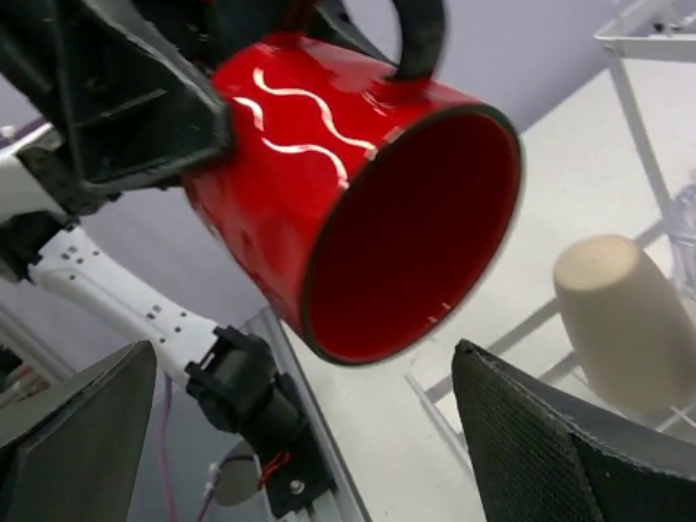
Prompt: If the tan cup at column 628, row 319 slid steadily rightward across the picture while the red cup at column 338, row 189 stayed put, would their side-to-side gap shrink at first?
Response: no

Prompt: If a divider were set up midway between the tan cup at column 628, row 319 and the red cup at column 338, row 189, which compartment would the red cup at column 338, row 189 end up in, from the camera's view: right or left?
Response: left

